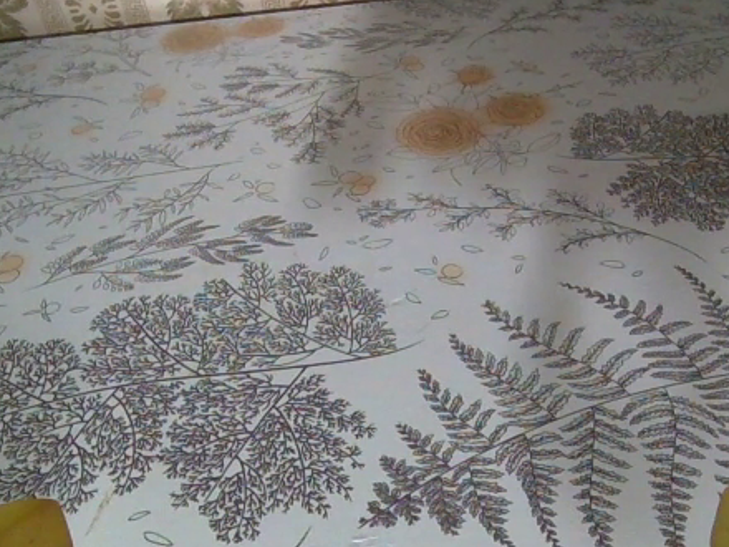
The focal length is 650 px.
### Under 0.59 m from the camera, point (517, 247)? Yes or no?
yes

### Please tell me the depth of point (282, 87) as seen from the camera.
346 mm

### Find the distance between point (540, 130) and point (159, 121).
189 mm

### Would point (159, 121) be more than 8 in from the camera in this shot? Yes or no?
yes

